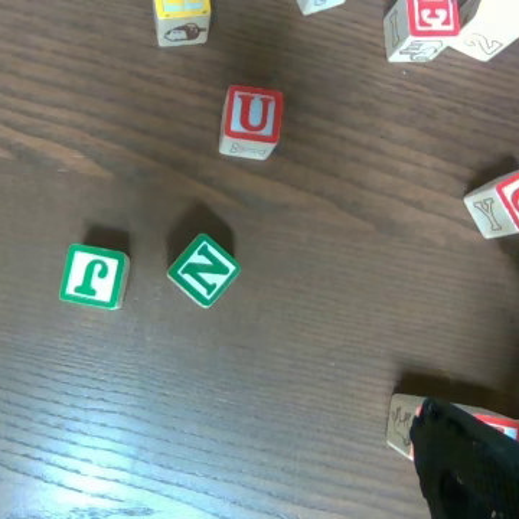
1. Would panning the wrist camera slightly left bring the cube near 98,265 nearer the image centre?
yes
2. Suppose someone rolled the cube near 98,265 directly at the block near 203,271. Would it head toward the left or right of the photo?
right
